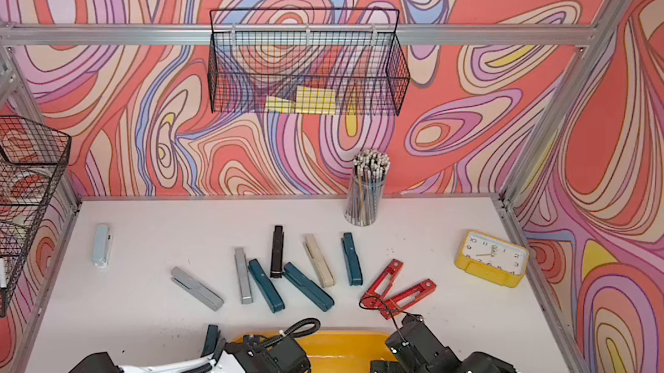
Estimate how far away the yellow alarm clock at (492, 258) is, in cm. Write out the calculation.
Edges: (456, 247), (527, 270)
Real size ≈ 16.6 cm
Size in the image = √((527 − 456)² + (270 − 247)²) = 75 px
Focal length ≈ 460 px
Distance from the camera = focal length × real size ÷ size in the image = 460 × 16.6 ÷ 75 = 101.8 cm
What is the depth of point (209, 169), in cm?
120.4
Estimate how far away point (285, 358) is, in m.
0.697
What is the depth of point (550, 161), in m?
1.098
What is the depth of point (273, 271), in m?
1.049
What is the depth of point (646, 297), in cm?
81.2
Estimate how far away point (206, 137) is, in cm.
112.6
